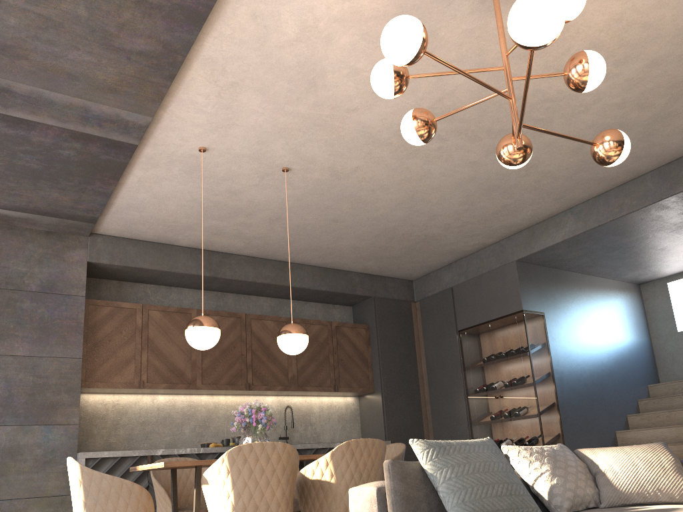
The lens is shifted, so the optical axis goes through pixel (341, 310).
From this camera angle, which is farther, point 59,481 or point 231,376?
point 231,376

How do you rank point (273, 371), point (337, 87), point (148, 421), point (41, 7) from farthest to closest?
1. point (273, 371)
2. point (148, 421)
3. point (337, 87)
4. point (41, 7)

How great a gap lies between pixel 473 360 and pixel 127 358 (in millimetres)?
3815

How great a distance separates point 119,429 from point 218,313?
5.05 feet

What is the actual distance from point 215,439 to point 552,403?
3.62 metres

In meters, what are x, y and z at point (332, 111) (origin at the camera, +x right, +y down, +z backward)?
(-0.06, -1.38, -4.07)

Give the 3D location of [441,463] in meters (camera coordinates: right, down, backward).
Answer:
(0.45, 0.69, -2.65)

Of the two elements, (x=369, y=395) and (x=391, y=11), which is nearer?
(x=391, y=11)

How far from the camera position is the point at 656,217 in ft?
18.2

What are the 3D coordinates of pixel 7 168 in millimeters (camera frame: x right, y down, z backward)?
(-2507, -1064, -4424)

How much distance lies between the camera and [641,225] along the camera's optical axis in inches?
224

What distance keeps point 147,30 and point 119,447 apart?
13.5 ft

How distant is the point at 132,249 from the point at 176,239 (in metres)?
0.44

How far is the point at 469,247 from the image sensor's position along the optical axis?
6.85 metres

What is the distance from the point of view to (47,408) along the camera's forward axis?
5.16 meters

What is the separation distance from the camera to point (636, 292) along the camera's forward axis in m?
7.67

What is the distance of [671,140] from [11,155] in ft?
16.7

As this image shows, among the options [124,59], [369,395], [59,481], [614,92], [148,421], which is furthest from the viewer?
[369,395]

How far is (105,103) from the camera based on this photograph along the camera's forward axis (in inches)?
147

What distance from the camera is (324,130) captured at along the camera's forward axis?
4.29 meters

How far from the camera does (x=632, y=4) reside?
3.28 metres

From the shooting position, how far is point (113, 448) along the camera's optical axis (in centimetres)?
583

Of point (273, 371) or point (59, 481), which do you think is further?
point (273, 371)
